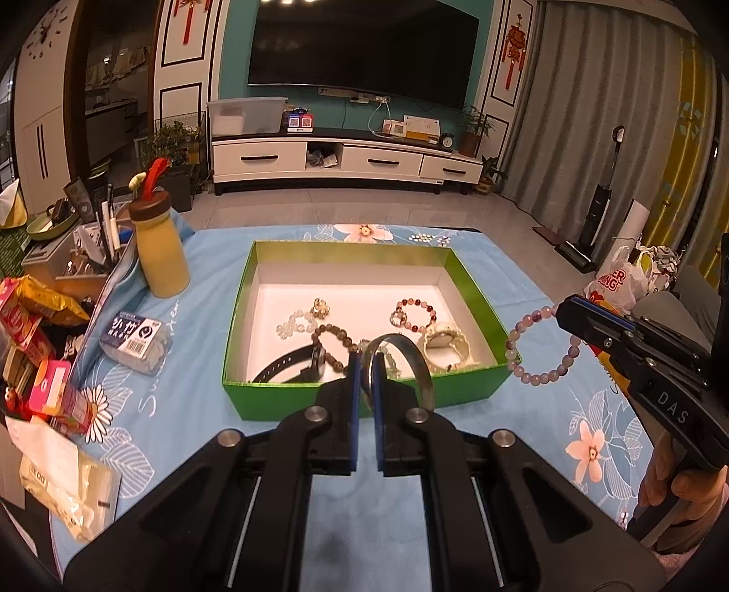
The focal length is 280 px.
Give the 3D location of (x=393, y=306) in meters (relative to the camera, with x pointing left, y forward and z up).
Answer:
(-0.040, 0.384, -0.025)

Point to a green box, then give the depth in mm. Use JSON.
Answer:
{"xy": [291, 401], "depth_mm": 208}

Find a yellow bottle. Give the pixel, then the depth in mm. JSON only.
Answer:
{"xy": [159, 254], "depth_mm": 293}

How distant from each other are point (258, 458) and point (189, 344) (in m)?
0.276

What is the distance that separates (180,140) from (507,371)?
1985 millimetres

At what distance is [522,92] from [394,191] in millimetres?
1747

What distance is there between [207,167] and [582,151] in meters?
2.866

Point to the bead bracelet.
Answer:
[539,378]

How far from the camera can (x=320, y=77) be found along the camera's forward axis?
1.483 m

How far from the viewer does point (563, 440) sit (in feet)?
0.790

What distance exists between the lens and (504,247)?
5.354 ft

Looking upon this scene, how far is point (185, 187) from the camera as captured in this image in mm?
1313

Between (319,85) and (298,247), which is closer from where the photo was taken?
(298,247)

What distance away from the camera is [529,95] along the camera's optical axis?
186.2cm

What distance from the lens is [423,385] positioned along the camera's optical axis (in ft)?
0.438

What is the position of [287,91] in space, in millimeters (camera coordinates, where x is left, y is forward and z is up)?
(532, 1527, 1363)

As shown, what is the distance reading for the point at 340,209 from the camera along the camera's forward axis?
162.9 cm

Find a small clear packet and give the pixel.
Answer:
(135, 342)

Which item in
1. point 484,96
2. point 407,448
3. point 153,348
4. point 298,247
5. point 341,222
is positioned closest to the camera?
point 407,448

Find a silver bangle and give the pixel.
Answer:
[417,359]

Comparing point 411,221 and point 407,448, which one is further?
point 411,221

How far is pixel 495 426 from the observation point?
0.259 metres
